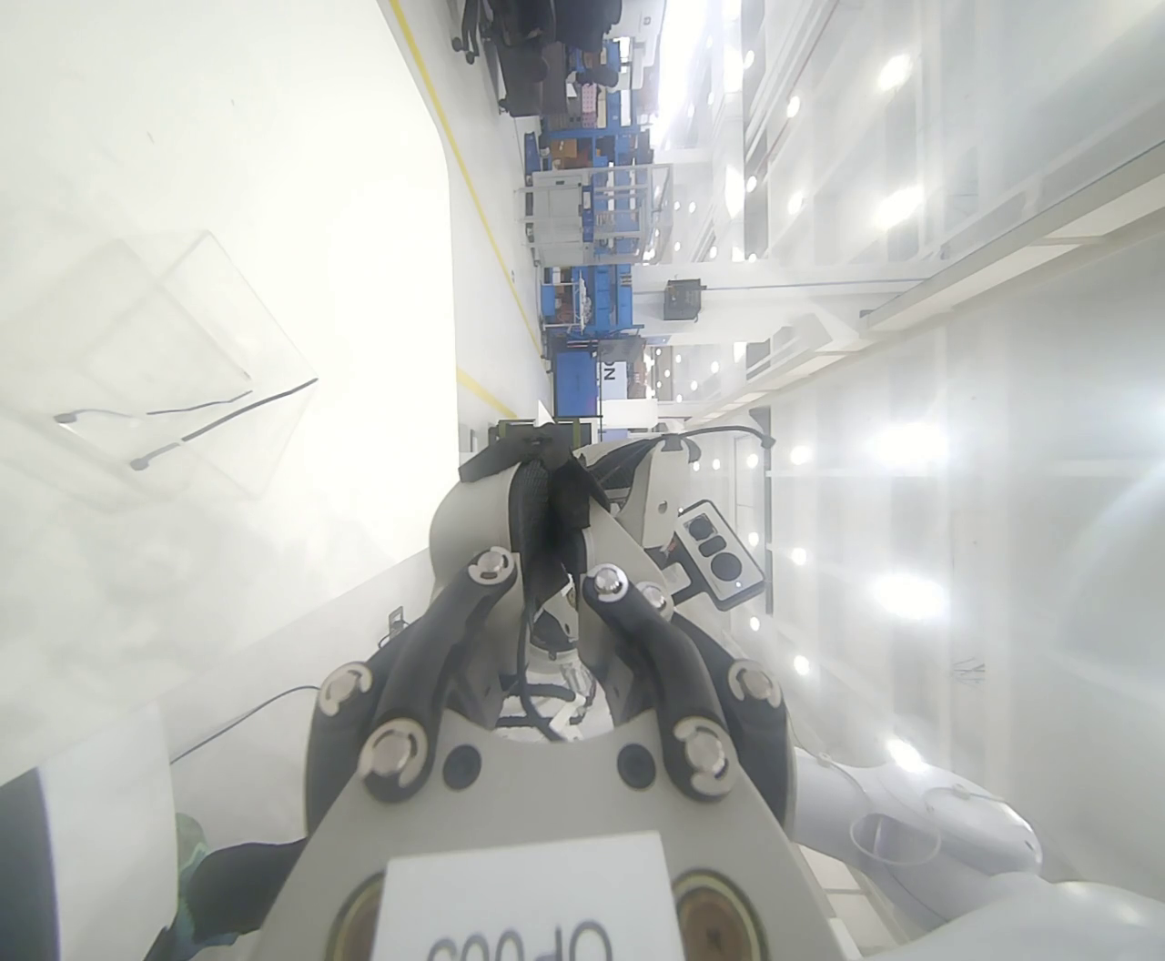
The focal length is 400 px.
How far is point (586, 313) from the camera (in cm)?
591.2
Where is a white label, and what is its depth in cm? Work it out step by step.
Pixel: (592, 899)
Endpoints: (383, 896), (672, 896)
Size in the image = 672 − 383 = 289 px
Physical size ≈ 3.4 cm
Depth = focal length × physical size / size in the image = 400 × 3.4 / 289 = 4.7 cm
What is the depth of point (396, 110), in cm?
45.5
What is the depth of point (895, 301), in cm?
437.6
